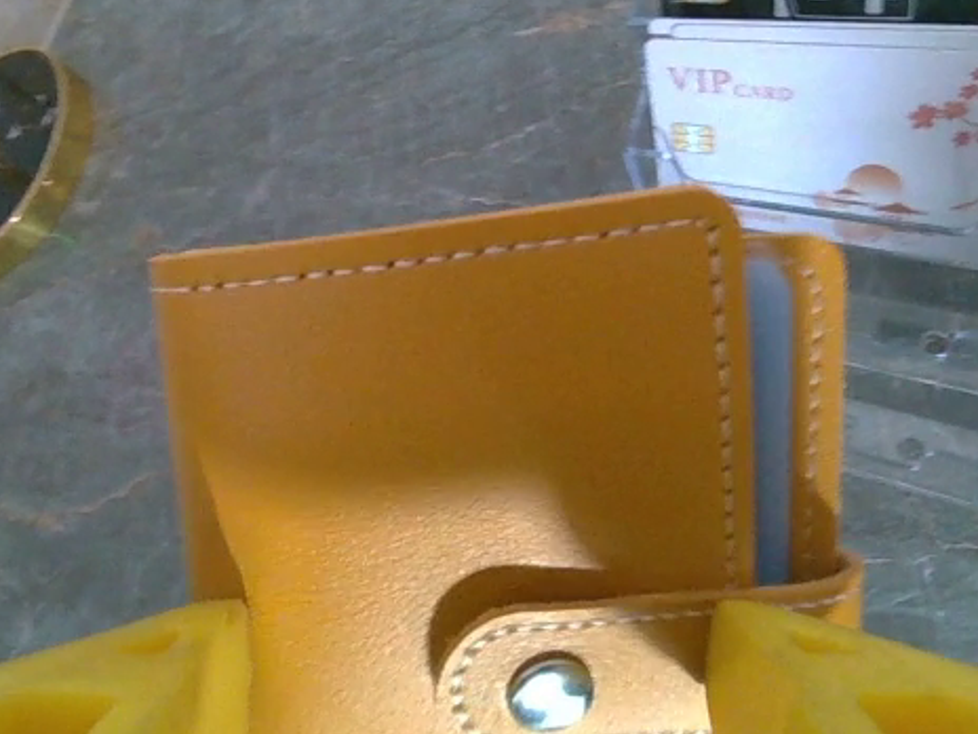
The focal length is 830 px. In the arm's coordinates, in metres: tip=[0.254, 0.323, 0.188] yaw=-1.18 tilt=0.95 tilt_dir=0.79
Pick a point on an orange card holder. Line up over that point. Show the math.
Orange card holder: pixel (452, 422)
Where the gripper would land: (483, 640)
Offset right in the image ≈ 0.004 m
Offset up in the image ≈ 0.021 m
Image right, in the arm's axes = (cos(yaw), sin(yaw)) = (cos(-1.18), sin(-1.18)) = (0.381, -0.925)
Image up, in the arm's axes = (-sin(yaw), cos(yaw)) = (0.925, 0.381)
Move = offset right * image right + offset up * image up = 0.004 * (0.381, -0.925) + 0.021 * (0.925, 0.381) = (0.021, 0.004) m
New position = tip + move = (0.254, 0.323) + (0.021, 0.004) = (0.275, 0.327) m
Distance to move = sqrt(0.021^2 + 0.004^2) = 0.021 m
Already lined up (within 0.02 m)? 0.021 >= 0.02, so no
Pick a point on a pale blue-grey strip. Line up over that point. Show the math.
Pale blue-grey strip: pixel (768, 401)
Where the gripper would land: (483, 640)
Offset right in the image ≈ 0.034 m
Offset up in the image ≈ 0.024 m
Image right, in the arm's axes = (cos(yaw), sin(yaw)) = (cos(-1.18), sin(-1.18)) = (0.381, -0.925)
Image up, in the arm's axes = (-sin(yaw), cos(yaw)) = (0.925, 0.381)
Move = offset right * image right + offset up * image up = 0.034 * (0.381, -0.925) + 0.024 * (0.925, 0.381) = (0.035, -0.022) m
New position = tip + move = (0.254, 0.323) + (0.035, -0.022) = (0.289, 0.301) m
Distance to move = sqrt(0.035^2 + (-0.022)^2) = 0.041 m
Already lined up (within 0.02 m)? 0.041 >= 0.02, so no
